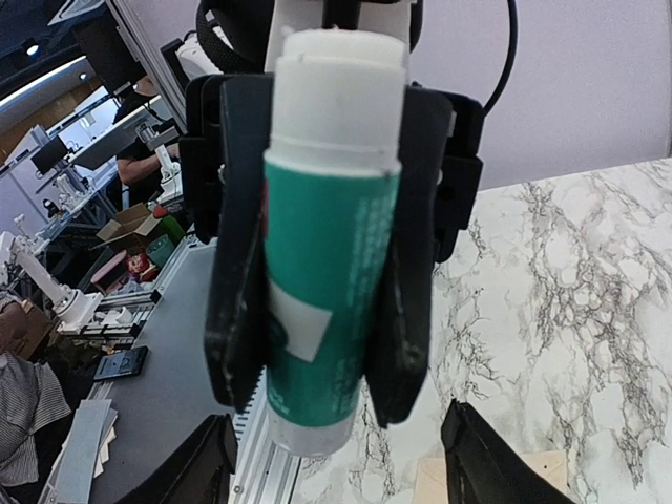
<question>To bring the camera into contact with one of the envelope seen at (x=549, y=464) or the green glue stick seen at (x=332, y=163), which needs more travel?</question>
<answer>the envelope</answer>
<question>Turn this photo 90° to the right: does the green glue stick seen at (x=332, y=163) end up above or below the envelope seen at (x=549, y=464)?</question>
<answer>above</answer>
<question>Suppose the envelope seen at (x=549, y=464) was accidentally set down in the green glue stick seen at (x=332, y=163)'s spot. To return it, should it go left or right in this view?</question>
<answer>right</answer>
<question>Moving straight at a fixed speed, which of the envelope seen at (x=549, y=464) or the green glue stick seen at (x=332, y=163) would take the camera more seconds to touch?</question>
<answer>the envelope</answer>
